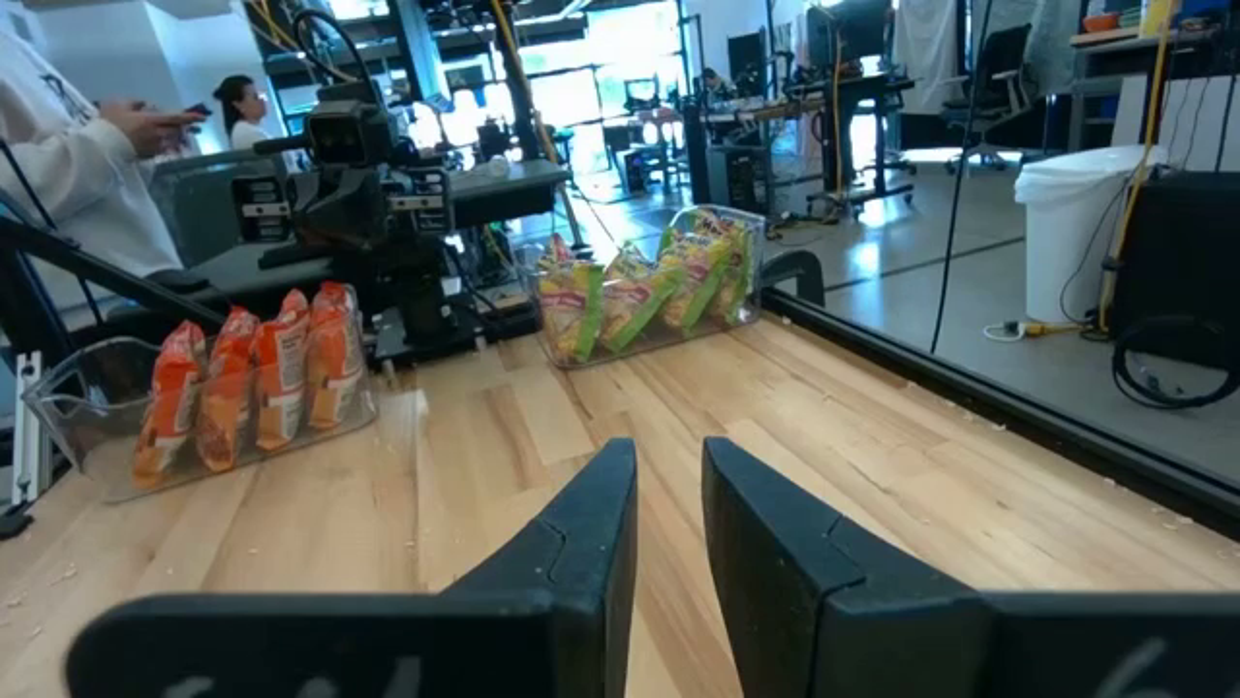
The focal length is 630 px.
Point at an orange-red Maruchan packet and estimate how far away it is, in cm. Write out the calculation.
Location: (183, 351)
Opposite edges: (153, 488), (189, 323)
Span in pixels = sqrt((189 - 153)**2 + (488 - 323)**2) = 169 px
Actual span ~ 15.9 cm
Depth = focal length * actual span / span in pixels = 630 * 15.9 / 169 = 59.3 cm
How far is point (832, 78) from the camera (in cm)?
400.7
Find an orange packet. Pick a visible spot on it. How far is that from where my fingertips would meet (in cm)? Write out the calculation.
Where the fingertips would meet: at (675, 461), depth ~ 10.9 cm
Orange packet: at (229, 371), depth ~ 53.9 cm
Ahead = object depth - fingertip depth = 53.9 - 10.9 = 43.0 cm
Right of the fingertips ~ -34.4 cm
Down from the fingertips ~ -0.4 cm
Straight-line distance = sqrt(ahead**2 + right**2 + down**2) = sqrt(43.0**2 + (-34.4)**2 + (-0.4)**2) = 55.1 cm
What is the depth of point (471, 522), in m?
0.422
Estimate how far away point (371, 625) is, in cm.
3.4
